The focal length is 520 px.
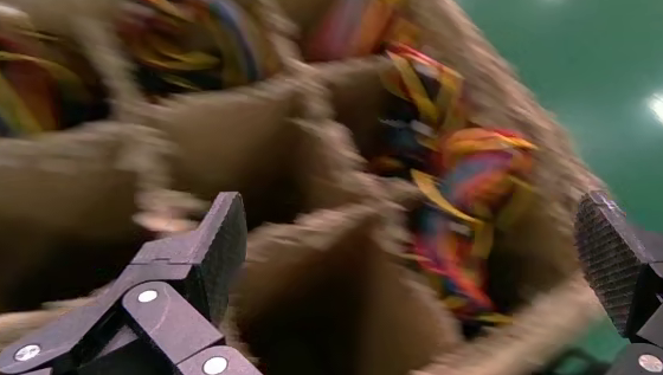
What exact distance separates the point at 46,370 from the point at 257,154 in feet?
0.762

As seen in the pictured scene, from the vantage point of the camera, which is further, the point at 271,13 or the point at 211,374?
the point at 271,13

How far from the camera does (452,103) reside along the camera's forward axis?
0.966 feet

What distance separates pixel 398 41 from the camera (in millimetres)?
334

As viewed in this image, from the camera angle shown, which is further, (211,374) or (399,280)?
(399,280)

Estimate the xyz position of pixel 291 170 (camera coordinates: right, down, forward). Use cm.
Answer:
(-2.4, -1.1, 33.0)

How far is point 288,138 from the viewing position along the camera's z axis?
316 millimetres

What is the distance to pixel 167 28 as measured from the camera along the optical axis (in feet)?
0.982

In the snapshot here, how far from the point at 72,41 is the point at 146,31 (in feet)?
0.124

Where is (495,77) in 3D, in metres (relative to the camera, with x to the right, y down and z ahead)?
(0.098, -0.066, 0.300)

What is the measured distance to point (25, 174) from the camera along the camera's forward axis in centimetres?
25.7

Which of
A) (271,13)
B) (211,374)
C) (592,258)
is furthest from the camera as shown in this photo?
(271,13)

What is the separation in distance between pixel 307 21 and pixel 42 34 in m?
0.152

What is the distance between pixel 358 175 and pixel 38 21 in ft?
0.606

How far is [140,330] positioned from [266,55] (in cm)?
23.9

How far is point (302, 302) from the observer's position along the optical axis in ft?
1.063

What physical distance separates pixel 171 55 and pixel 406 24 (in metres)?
0.148

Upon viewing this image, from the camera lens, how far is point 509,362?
21.5 centimetres

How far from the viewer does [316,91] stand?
0.982 ft

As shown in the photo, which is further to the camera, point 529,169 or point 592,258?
point 529,169

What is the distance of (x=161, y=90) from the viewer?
1.020 ft

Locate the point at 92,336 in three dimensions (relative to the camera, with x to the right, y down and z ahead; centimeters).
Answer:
(-4.3, 2.7, 9.8)

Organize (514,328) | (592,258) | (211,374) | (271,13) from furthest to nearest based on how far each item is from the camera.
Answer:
(271,13), (514,328), (592,258), (211,374)
